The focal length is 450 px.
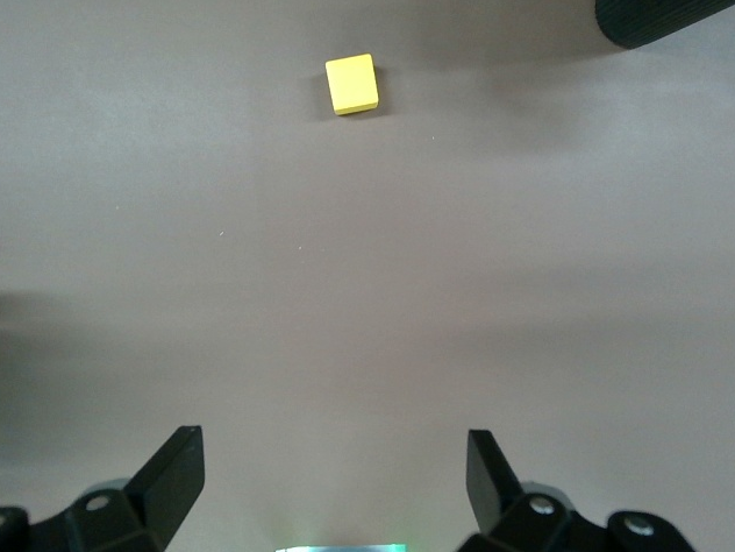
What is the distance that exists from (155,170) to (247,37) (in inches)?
7.50

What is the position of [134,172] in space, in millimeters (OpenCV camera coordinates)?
(-283, -125, 545)

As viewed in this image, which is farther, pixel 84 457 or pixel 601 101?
pixel 84 457

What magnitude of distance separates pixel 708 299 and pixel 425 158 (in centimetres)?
42.1

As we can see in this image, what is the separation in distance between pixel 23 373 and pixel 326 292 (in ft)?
1.391

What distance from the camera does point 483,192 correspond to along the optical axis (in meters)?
0.554

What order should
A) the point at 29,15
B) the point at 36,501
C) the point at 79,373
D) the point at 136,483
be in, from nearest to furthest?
the point at 136,483, the point at 29,15, the point at 79,373, the point at 36,501

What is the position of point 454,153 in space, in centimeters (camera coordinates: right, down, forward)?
(10.5, -14.8, 54.3)

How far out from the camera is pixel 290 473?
639 mm

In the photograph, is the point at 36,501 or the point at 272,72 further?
the point at 36,501

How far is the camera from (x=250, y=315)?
1.923 feet

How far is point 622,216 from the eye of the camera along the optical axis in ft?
1.842

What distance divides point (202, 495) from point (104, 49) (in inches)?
23.47

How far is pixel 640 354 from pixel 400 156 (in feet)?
1.372

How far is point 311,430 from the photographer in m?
0.624

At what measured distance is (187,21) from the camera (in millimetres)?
508

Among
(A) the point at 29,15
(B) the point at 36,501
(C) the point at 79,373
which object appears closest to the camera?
(A) the point at 29,15

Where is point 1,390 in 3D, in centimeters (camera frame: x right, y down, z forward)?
(-49.6, 15.5, 60.6)

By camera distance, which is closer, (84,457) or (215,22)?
(215,22)

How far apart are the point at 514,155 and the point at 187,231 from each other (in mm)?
413

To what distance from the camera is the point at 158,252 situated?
0.566 meters

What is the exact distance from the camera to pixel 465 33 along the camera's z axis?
514 mm

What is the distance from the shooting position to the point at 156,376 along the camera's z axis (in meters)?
0.604
